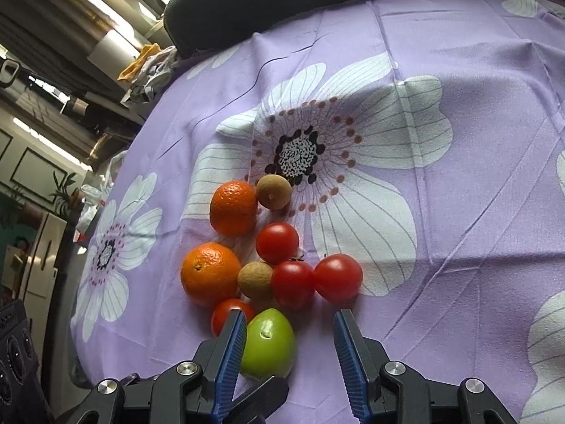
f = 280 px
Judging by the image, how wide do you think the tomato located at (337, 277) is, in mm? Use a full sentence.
The width across the tomato located at (337, 277) works out to 28 mm.
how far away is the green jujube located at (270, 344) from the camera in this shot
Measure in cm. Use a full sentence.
Relative to the camera, the green jujube located at (270, 344) sits at a depth of 14.3 cm.
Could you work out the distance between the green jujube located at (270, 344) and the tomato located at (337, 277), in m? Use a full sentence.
Going straight from the green jujube located at (270, 344) to the tomato located at (337, 277) covers 0.052 m.
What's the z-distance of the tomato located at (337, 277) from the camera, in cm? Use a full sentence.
Measured from the camera, the tomato located at (337, 277) is 14.7 cm away.
